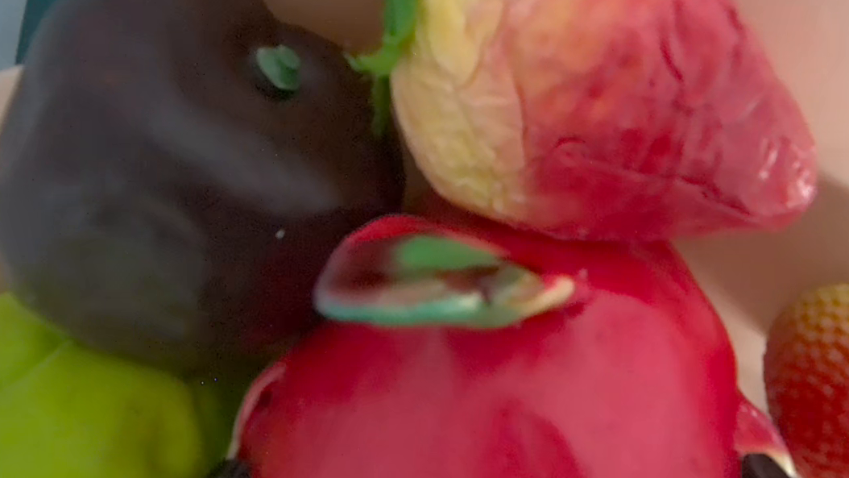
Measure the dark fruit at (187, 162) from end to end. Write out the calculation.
Actual size ~ 5.3 cm
Endpoints: (74, 336), (280, 22)
Size in the image = sqrt((280 - 74)**2 + (336 - 22)**2) = 376 px
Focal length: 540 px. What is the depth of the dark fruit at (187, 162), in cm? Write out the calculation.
Depth = focal length * actual size / size in the image = 540 * 5.3 / 376 = 7.6 cm
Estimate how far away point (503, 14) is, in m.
0.07
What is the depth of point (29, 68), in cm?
7.5
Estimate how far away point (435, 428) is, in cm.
7.1
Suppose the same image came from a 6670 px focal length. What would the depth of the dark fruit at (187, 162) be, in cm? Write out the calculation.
Depth = focal length * actual size / size in the image = 6670 * 5.3 / 376 = 94.0 cm
